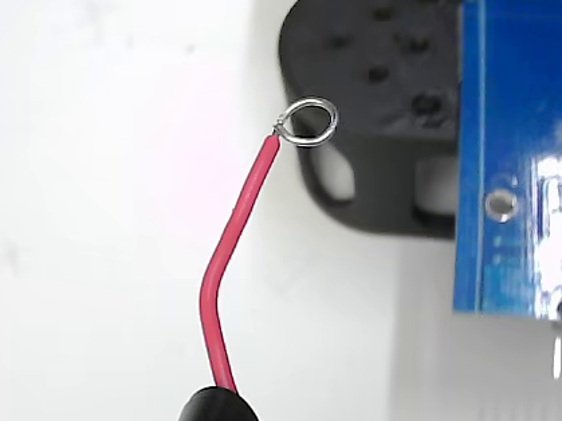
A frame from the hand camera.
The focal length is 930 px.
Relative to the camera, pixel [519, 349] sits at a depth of 0.299 m.
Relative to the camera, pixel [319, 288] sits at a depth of 0.319 m.
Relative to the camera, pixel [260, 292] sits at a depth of 0.321 m.
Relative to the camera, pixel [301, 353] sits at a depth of 0.310 m.
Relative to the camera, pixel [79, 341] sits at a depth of 0.321 m.
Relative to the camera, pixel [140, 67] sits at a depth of 0.371 m.
